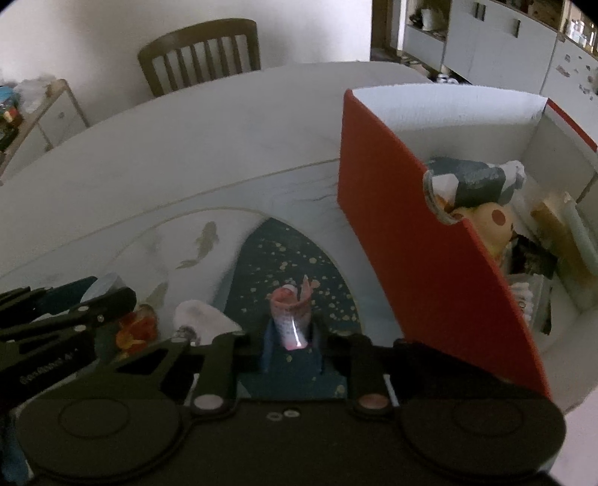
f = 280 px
straight-line distance the small pink crinkled wrapper @ (291, 311) to the red-walled white cardboard box @ (430, 240): 7.5 cm
straight-line distance the spot at (77, 324) to the spot at (207, 440): 12.2 cm
straight-line distance the spot at (305, 267) to the spot at (212, 186): 13.3 cm
